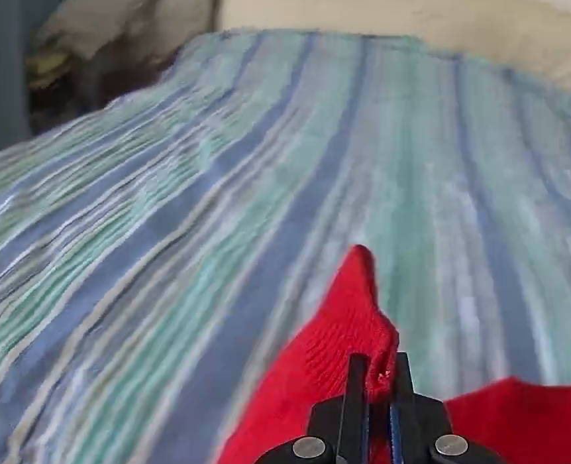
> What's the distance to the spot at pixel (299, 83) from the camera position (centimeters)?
Approx. 123.1 centimeters.
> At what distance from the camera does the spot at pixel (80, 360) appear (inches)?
Approx. 14.7 inches.
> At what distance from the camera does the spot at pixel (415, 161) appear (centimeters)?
Approx. 89.6 centimeters.
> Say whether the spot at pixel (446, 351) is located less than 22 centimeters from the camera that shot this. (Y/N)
N.
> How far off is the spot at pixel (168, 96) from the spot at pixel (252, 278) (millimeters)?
Approx. 997 millimeters.
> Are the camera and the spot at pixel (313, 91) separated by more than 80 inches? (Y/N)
N.
